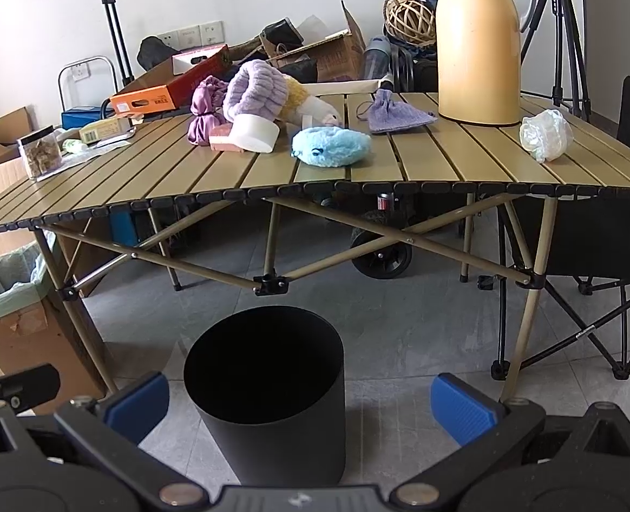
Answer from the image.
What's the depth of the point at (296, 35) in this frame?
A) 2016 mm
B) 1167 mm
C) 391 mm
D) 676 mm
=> B) 1167 mm
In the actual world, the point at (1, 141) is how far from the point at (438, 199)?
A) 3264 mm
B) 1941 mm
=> B) 1941 mm
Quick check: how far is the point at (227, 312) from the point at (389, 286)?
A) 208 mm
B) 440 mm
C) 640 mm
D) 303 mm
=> B) 440 mm
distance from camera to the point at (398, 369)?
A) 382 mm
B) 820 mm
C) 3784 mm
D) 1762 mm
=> B) 820 mm
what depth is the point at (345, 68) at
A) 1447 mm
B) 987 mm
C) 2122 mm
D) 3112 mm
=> B) 987 mm
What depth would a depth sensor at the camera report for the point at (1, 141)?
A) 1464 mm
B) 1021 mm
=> A) 1464 mm
